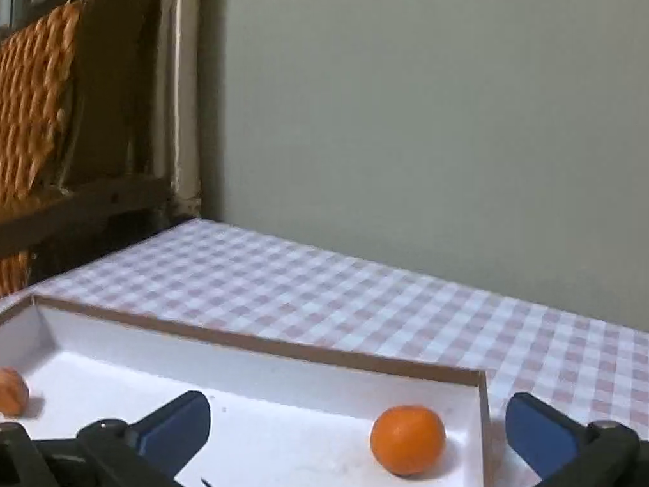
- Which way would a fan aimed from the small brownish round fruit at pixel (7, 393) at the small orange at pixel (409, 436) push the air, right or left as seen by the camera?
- Right.
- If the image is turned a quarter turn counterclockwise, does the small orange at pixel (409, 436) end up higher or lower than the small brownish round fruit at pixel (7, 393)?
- Higher.
